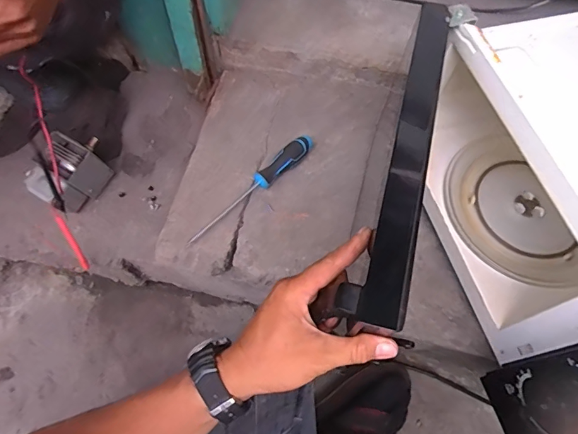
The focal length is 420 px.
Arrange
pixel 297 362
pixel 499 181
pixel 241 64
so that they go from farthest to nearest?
pixel 241 64 > pixel 499 181 > pixel 297 362

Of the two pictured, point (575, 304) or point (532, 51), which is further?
point (532, 51)

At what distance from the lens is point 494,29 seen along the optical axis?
493 mm

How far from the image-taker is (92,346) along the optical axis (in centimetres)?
77.0

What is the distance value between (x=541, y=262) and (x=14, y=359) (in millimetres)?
856

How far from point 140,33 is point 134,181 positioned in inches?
10.83

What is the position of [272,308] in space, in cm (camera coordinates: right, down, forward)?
(-1.3, 7.4, 34.4)

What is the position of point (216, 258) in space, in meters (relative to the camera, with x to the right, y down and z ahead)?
(-0.109, 0.062, 0.636)

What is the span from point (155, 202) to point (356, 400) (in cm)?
46.1

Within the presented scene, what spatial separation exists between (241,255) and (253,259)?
20 millimetres

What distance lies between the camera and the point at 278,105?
772 mm

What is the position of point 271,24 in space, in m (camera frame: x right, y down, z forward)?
(-0.033, -0.356, 0.783)

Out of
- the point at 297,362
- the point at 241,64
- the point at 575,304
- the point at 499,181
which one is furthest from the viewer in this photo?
the point at 241,64

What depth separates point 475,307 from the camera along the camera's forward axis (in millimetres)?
549

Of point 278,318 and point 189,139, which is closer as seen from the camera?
point 278,318

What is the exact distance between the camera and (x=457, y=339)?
57.5 cm

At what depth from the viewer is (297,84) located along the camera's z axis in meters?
0.790

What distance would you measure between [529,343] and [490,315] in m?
0.064

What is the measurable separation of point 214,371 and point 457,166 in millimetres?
457

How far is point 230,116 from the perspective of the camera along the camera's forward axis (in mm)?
763

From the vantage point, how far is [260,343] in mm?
338

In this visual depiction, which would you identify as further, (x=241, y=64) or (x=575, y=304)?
(x=241, y=64)

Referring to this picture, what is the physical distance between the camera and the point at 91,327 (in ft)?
2.568
